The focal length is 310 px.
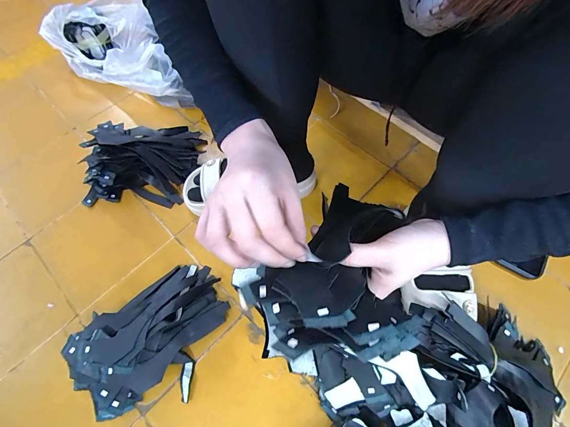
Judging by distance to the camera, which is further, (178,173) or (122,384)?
(178,173)

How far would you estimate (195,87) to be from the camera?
32.0cm

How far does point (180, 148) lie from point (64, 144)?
0.923 feet

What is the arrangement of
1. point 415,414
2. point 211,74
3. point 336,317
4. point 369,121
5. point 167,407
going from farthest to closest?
point 369,121 → point 167,407 → point 415,414 → point 211,74 → point 336,317

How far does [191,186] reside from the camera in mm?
579

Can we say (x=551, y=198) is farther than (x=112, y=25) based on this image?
No

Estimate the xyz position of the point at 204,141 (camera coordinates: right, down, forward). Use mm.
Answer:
(-174, -155, 664)

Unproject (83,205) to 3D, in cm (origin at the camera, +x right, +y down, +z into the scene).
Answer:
(-39.8, -1.6, 60.8)

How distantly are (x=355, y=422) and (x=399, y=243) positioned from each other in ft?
0.890

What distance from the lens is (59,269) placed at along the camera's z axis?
21.68 inches

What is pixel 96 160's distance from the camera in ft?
1.883

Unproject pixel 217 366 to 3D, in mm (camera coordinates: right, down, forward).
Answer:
(-103, 233, 469)

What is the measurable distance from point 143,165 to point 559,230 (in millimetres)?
617

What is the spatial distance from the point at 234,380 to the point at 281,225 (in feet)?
1.113

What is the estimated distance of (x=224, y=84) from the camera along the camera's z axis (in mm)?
298

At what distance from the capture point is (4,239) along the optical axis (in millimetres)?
573

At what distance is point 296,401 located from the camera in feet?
1.455

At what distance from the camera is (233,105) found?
0.964 ft

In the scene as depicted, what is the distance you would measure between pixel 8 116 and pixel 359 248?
0.914m

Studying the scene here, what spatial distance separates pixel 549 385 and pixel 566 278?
0.191 metres

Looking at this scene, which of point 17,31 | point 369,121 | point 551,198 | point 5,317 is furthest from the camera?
point 17,31

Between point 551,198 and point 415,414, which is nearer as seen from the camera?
point 551,198

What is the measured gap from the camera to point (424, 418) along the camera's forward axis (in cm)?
37.9
